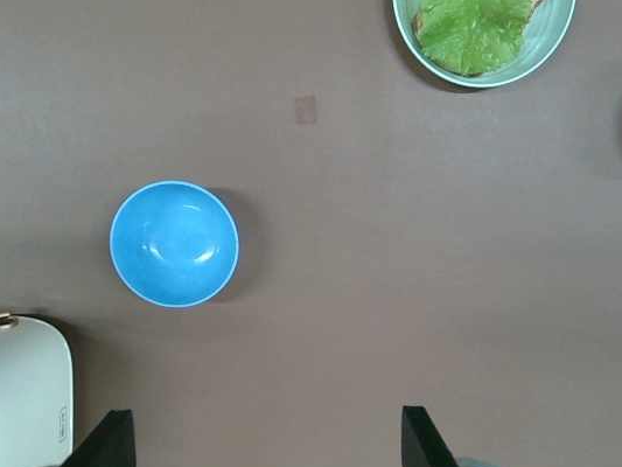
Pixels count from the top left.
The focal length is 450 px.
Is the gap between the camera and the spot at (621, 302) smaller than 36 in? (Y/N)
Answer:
Y
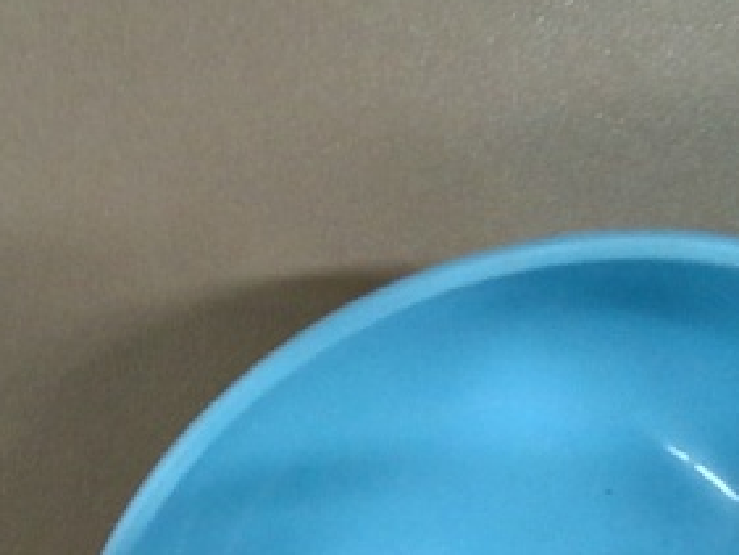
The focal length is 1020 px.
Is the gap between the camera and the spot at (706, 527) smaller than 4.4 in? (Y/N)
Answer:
N
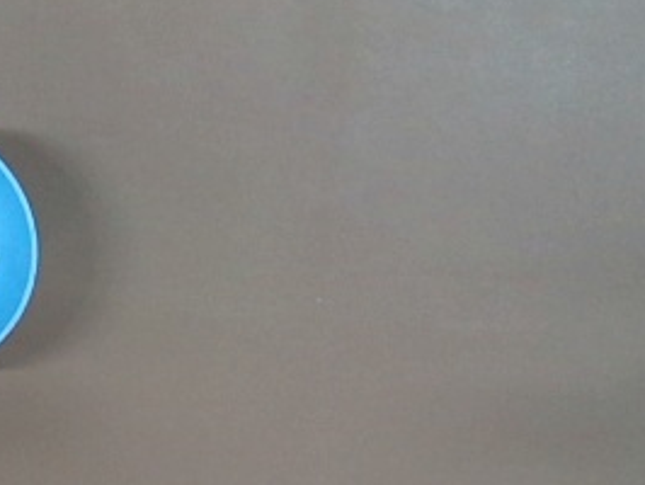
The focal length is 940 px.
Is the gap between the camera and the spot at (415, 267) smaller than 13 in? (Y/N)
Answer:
N
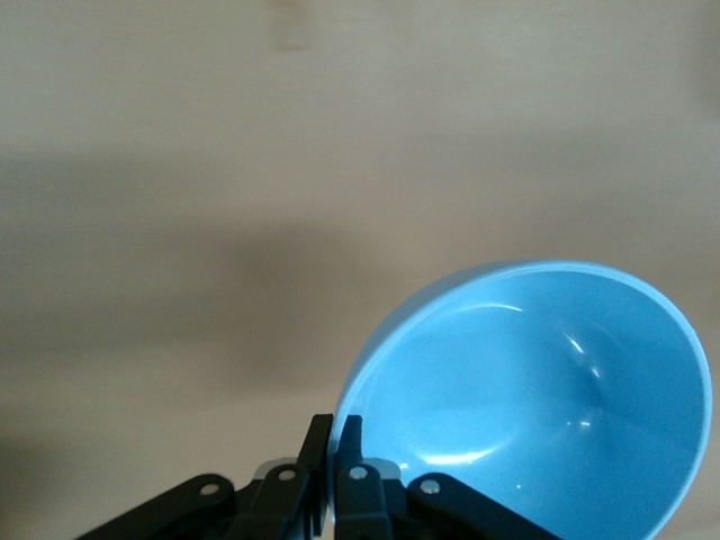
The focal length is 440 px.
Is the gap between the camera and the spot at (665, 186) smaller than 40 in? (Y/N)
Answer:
Y
